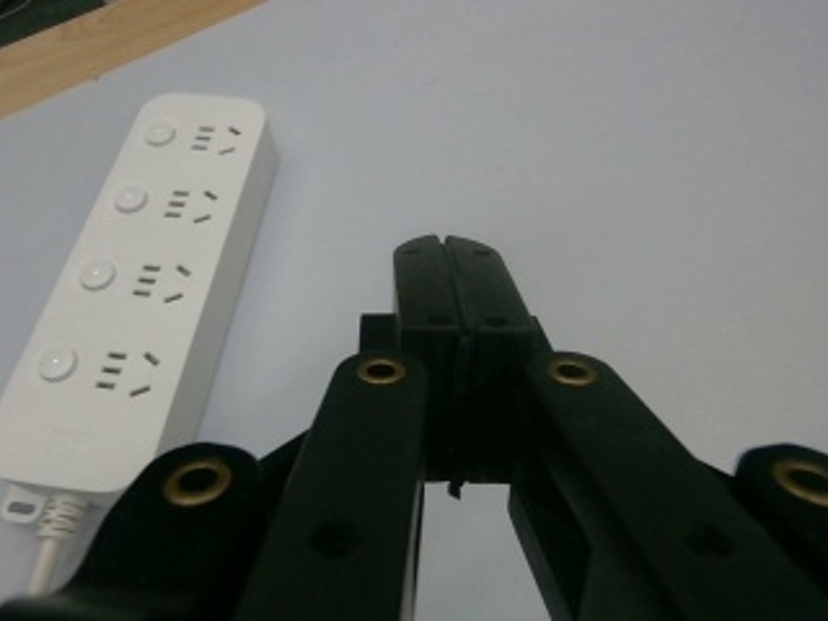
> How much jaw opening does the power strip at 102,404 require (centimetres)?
I'd estimate 8 cm.
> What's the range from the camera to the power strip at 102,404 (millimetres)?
It's about 216 mm away.
